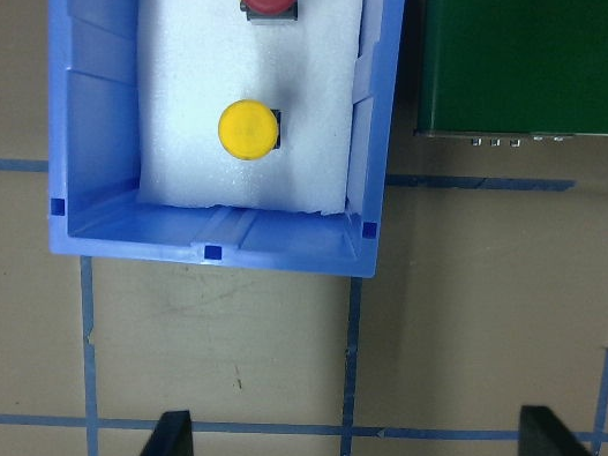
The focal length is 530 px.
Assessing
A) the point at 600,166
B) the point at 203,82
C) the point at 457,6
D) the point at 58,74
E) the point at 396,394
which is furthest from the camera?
the point at 396,394

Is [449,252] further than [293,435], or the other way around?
[293,435]

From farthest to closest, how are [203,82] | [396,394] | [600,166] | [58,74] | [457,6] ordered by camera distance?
1. [396,394]
2. [600,166]
3. [203,82]
4. [457,6]
5. [58,74]

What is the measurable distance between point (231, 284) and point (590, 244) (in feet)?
1.050

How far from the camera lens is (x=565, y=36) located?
0.367 meters

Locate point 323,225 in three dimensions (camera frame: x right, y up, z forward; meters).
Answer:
(0.015, 0.002, 0.410)

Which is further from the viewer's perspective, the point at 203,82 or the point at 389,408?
the point at 389,408

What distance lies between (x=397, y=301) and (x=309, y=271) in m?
0.175

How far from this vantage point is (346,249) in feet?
1.144

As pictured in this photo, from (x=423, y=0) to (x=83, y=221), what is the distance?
306 mm

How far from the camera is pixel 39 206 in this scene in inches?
18.19

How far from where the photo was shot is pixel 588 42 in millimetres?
368

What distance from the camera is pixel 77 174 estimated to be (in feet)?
1.099

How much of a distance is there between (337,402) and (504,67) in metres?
0.321

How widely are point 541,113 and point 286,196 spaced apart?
0.645ft

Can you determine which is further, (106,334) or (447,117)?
(106,334)

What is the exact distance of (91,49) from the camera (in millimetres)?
336

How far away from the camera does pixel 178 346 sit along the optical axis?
0.488m

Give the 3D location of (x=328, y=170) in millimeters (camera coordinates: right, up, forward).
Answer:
(19, 46, 423)

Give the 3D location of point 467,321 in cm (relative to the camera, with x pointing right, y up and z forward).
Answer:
(14.9, -8.5, 48.4)

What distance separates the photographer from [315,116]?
0.415 metres

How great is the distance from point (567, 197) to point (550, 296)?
89 mm

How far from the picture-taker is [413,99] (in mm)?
443
